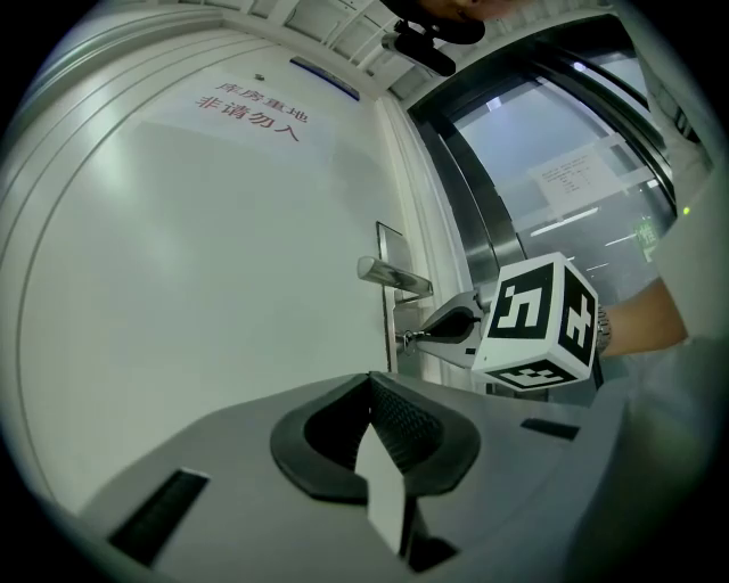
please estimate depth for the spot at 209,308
Roughly 11cm from the viewpoint.

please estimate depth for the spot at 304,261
Roughly 18cm from the viewpoint.

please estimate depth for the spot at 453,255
Roughly 36cm from the viewpoint.

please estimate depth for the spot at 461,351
Roughly 16cm from the viewpoint.

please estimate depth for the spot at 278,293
Roughly 16cm from the viewpoint.

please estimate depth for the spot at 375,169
Roughly 33cm from the viewpoint.

